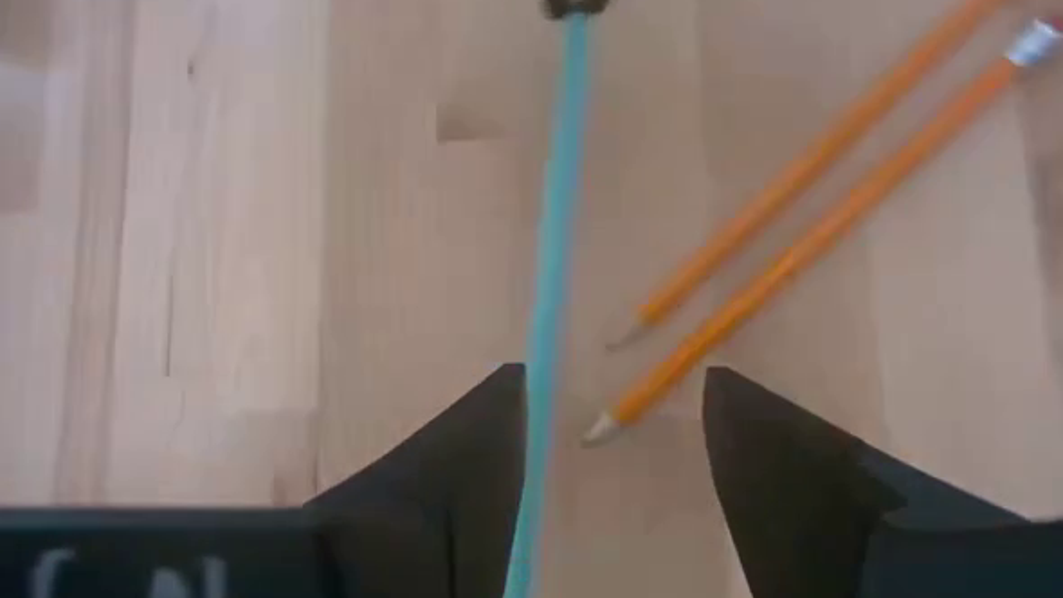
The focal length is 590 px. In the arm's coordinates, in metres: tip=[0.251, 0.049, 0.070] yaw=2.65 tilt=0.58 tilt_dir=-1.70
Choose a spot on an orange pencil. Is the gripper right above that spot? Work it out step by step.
Orange pencil: at (1036, 44)
Spot straight below the gripper: (648, 415)
Offset right in the picture ≈ 0.115 m
Offset up in the picture ≈ 0.107 m
Picture right, in the arm's axes = (cos(yaw), sin(yaw)) = (cos(2.65), sin(2.65)) = (-0.882, 0.472)
Picture up, in the arm's axes = (-sin(yaw), cos(yaw)) = (-0.472, -0.882)
Move = offset right × picture right + offset up × picture up = 0.115 × (-0.882, 0.472) + 0.107 × (-0.472, -0.882) = (-0.152, -0.040) m
Target = tip + move = (0.251, 0.049) + (-0.152, -0.040) = (0.099, 0.009) m
Distance to move = √((-0.152)² + (-0.040)²) = 0.157 m
Lined up (within 0.02 m)? 0.157 ≥ 0.02, so no
